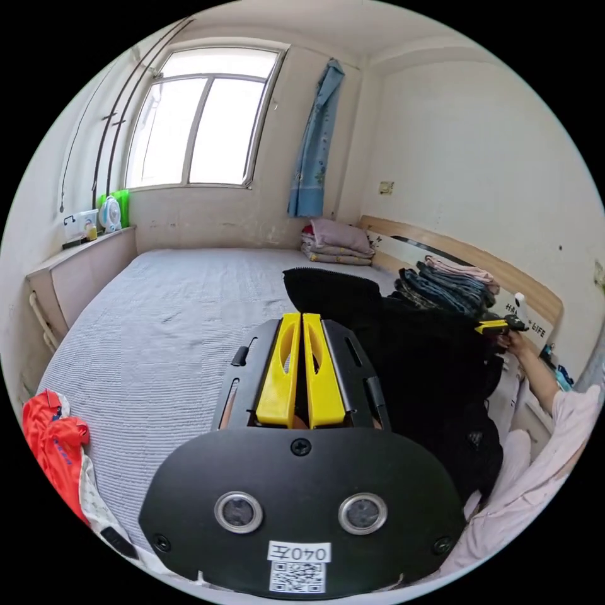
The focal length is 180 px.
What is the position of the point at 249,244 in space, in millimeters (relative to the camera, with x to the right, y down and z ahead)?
(-588, -669, 1730)

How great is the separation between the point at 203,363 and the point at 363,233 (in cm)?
189.1

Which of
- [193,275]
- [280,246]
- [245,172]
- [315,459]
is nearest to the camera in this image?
[315,459]

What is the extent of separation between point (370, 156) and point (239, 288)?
2.135 m

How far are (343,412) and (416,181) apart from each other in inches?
76.75

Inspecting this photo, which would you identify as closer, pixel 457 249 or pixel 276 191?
pixel 457 249

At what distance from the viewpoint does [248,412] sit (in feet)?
0.199

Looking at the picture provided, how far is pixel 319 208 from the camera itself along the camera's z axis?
1.636m

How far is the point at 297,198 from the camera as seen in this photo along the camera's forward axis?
158.5 centimetres

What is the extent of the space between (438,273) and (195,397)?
1075 millimetres

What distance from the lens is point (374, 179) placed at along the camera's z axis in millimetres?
1625

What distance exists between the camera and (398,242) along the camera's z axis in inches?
58.49

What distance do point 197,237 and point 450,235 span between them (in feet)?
7.437

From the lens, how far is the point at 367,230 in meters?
1.822

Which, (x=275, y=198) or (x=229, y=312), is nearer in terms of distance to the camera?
(x=229, y=312)

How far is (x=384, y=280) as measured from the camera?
142.9 cm

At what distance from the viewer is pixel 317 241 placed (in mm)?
1550

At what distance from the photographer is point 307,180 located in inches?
58.08

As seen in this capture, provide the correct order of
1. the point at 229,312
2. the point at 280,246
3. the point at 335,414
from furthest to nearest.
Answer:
the point at 280,246 → the point at 229,312 → the point at 335,414

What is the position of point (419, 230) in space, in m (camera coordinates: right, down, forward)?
(1.006, -0.685, 1.298)

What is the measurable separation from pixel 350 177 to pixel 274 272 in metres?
1.490

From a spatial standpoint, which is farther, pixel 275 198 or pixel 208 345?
pixel 275 198

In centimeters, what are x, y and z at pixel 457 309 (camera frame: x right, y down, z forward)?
(66.9, 0.3, 61.6)
